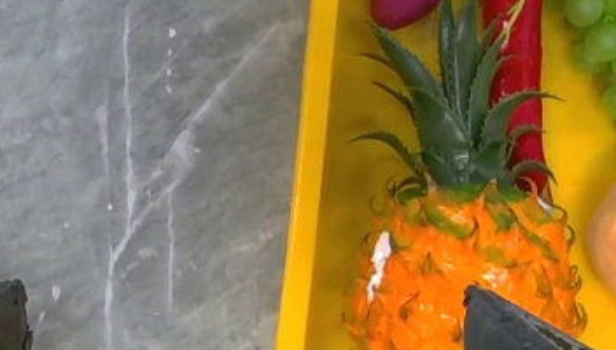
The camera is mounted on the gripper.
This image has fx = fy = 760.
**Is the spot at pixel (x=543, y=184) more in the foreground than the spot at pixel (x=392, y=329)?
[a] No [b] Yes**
[a]

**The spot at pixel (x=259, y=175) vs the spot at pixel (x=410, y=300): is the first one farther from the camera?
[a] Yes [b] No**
[a]

